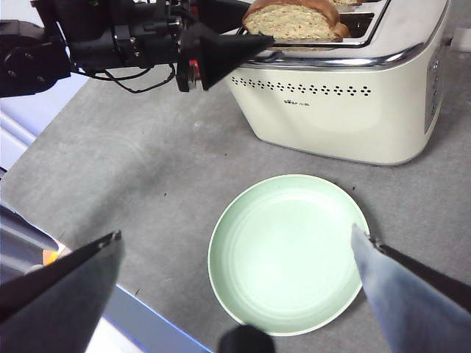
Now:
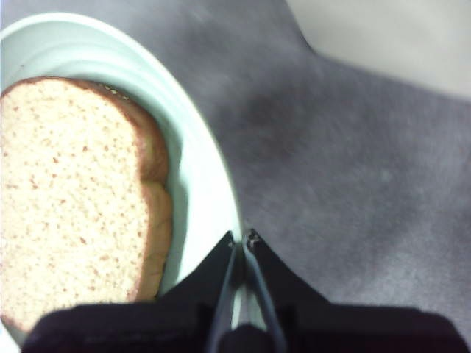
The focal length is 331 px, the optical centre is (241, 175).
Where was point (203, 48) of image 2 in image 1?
[198, 140]
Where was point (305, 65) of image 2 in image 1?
[255, 147]
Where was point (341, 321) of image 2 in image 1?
on the gripper
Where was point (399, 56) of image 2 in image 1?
[294, 137]
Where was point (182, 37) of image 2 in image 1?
[185, 134]
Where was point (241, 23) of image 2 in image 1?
[220, 127]
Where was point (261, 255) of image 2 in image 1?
on the gripper
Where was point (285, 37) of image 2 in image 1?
[244, 134]
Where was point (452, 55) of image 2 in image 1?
[312, 134]
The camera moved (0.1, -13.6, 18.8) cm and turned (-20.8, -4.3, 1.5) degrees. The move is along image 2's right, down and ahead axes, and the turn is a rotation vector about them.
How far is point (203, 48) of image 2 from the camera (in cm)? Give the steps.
Match in image 1: (198, 140)
Lens distortion: small
With the camera's turn undone = (198, 140) rotated by (20.8, 4.3, -1.5) degrees = (217, 9)
Shift in y = 9 - 48 = -39 px
Pixels from centre = 9 - 175 = -166 px
Depth = (focal length * move down - pixels from centre * move ahead) / shift = (331 * (-13.6) - (-166) * 18.8) / (-39) = (-4501.6 - (-3120.8)) / (-39) = -1380.8 / (-39) = 35.4 cm
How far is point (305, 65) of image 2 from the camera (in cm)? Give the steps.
Match in image 1: (255, 147)
Lens distortion: small
With the camera's turn undone = (255, 147) rotated by (20.8, 4.3, -1.5) degrees = (281, 15)
Shift in y = 15 - 65 = -50 px
Pixels from centre = 15 - 175 = -160 px
Depth = (focal length * move down - pixels from centre * move ahead) / shift = (331 * (-13.6) - (-160) * 18.8) / (-50) = (-4501.6 - (-3008)) / (-50) = -1493.6 / (-50) = 29.9 cm
